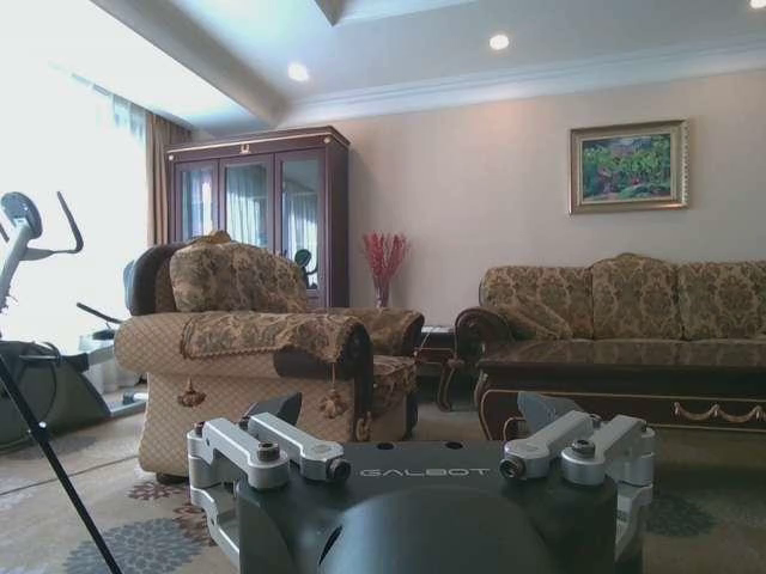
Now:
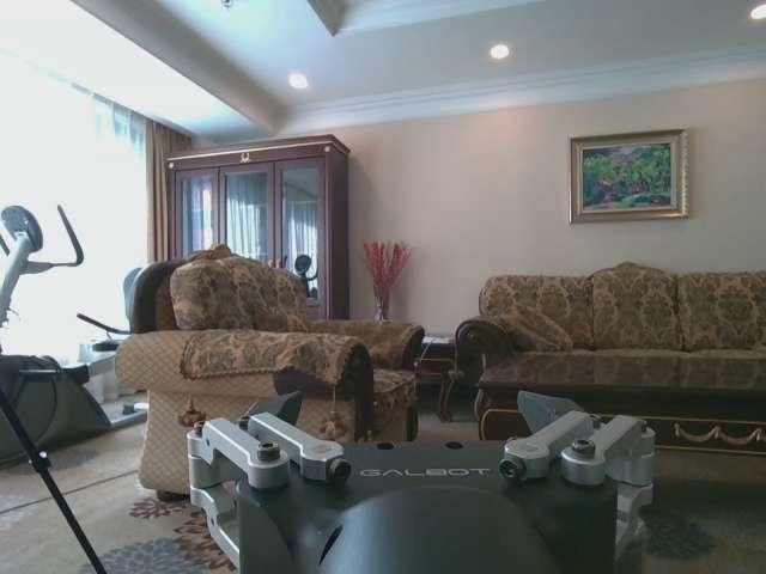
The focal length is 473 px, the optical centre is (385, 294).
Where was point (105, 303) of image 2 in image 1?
[105, 293]
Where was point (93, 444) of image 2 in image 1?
[93, 431]
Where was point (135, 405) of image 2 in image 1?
[135, 396]
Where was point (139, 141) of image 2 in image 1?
[139, 133]
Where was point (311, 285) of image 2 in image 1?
[311, 279]
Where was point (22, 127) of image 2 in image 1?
[21, 116]
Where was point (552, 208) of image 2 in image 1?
[552, 199]
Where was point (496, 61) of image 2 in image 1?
[495, 52]
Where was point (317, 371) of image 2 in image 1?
[317, 349]
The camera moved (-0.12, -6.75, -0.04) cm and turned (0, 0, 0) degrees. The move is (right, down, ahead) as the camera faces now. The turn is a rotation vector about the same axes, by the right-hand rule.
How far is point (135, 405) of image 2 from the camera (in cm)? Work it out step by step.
Match in image 1: (135, 396)
Lens distortion: small
Without the rotation = (135, 396) rotated by (0, 0, 0) degrees = (135, 396)
Shift in y = 396 − 405 = -9 px, too small to triangulate
Estimated depth ≈ 325.2 cm
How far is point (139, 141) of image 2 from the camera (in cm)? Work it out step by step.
Match in image 1: (139, 133)
Lens distortion: small
Without the rotation = (139, 133) rotated by (0, 0, 0) degrees = (139, 133)
Shift in y = 133 − 141 = -8 px, too small to triangulate
Estimated depth ≈ 388.5 cm
